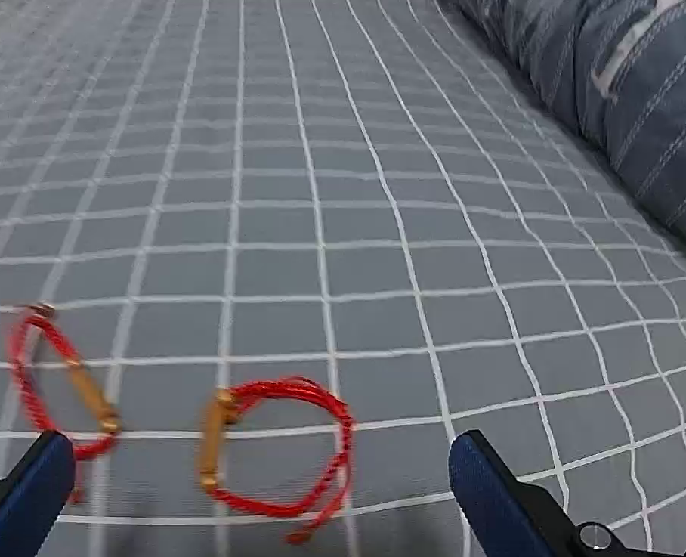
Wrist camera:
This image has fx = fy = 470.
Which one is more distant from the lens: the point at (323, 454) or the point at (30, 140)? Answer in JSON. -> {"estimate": "point at (30, 140)"}
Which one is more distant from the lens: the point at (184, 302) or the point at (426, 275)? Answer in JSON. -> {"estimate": "point at (426, 275)"}
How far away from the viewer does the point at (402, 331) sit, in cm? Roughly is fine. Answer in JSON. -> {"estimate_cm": 23}
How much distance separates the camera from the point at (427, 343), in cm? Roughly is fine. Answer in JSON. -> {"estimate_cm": 23}
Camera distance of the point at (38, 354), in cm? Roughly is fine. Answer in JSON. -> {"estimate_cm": 18}
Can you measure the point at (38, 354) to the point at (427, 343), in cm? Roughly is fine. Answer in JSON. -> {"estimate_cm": 19}
